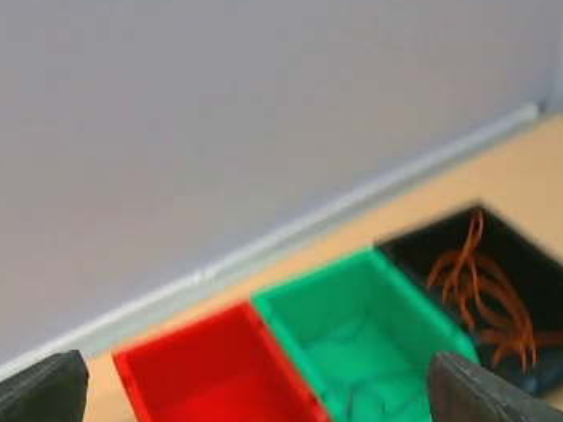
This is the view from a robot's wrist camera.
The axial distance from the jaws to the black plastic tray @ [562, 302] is 24.3 centimetres.
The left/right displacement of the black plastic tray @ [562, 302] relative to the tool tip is 24.3 centimetres right.
